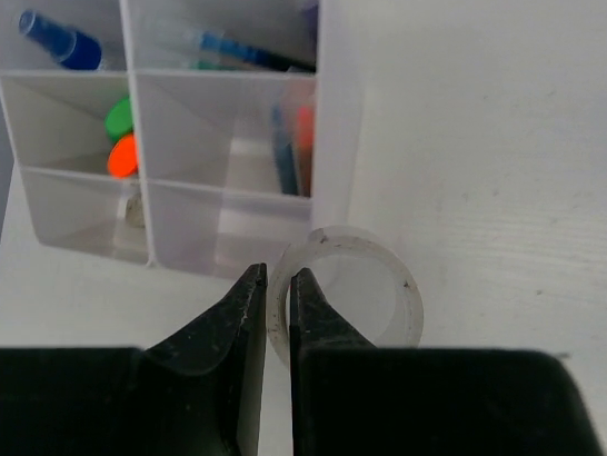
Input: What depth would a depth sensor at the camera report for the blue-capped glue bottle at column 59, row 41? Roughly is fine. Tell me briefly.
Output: Somewhere near 22 centimetres.
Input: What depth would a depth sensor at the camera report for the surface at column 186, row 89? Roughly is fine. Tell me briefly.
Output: Somewhere near 22 centimetres.
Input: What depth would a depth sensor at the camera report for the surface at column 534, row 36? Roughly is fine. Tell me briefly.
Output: Somewhere near 26 centimetres.
